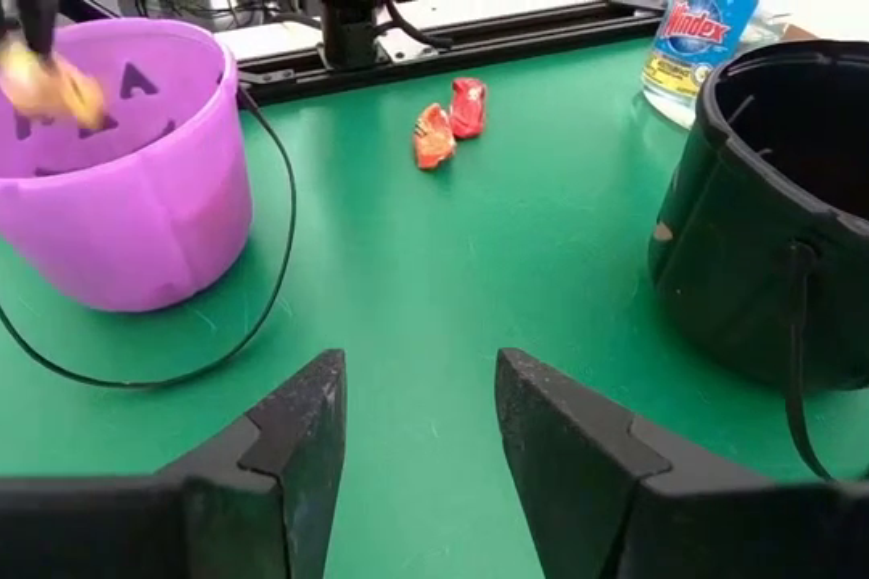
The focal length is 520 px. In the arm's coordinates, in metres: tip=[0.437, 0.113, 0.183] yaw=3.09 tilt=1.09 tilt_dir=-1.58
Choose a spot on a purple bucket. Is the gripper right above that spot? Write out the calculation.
Purple bucket: at (118, 203)
Spot straight below the gripper: below the image
Offset right in the image ≈ -0.145 m
Offset up in the image ≈ 0.146 m
Image right, in the arm's axes = (cos(yaw), sin(yaw)) = (cos(3.09), sin(3.09)) = (-0.999, 0.052)
Image up, in the arm's axes = (-sin(yaw), cos(yaw)) = (-0.052, -0.999)
Move = offset right * image right + offset up * image up = -0.145 * (-0.999, 0.052) + 0.146 * (-0.052, -0.999) = (0.137, -0.153) m
Target = tip + move = (0.437, 0.113) + (0.137, -0.153) = (0.574, -0.040) m
Distance to move = sqrt(0.137^2 + (-0.153)^2) = 0.205 m
Lined up (within 0.02 m)? 0.205 >= 0.02, so no
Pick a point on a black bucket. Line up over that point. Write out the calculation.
Black bucket: at (768, 250)
Spot straight below the gripper: below the image
Offset right in the image ≈ 0.163 m
Offset up in the image ≈ 0.112 m
Image right, in the arm's axes = (cos(yaw), sin(yaw)) = (cos(3.09), sin(3.09)) = (-0.999, 0.052)
Image up, in the arm's axes = (-sin(yaw), cos(yaw)) = (-0.052, -0.999)
Move = offset right * image right + offset up * image up = 0.163 * (-0.999, 0.052) + 0.112 * (-0.052, -0.999) = (-0.169, -0.103) m
Target = tip + move = (0.437, 0.113) + (-0.169, -0.103) = (0.268, 0.010) m
Distance to move = sqrt((-0.169)^2 + (-0.103)^2) = 0.198 m
Lined up before moving (within 0.02 m)? 0.198 >= 0.02, so no
